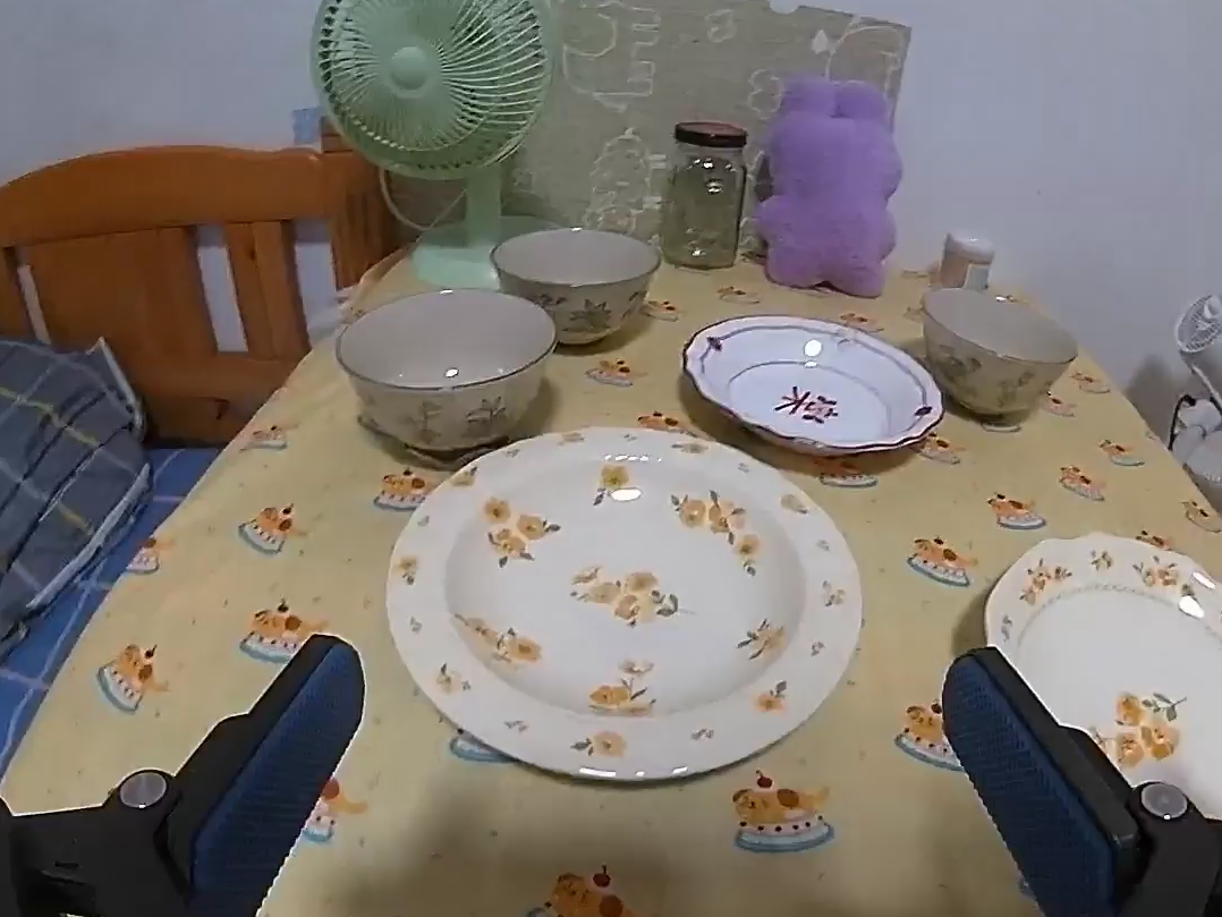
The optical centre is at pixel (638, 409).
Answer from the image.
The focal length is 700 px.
where is the green fan relative to the camera? answer as x, y, z in inches, using x right, y down, z forward.
(-6.6, -11.4, 17.9)
Give the 3D coordinates of the purple plush toy relative to the camera origin, in inches, with the axis convention x right, y down, z forward.
(6.9, -10.4, 24.1)
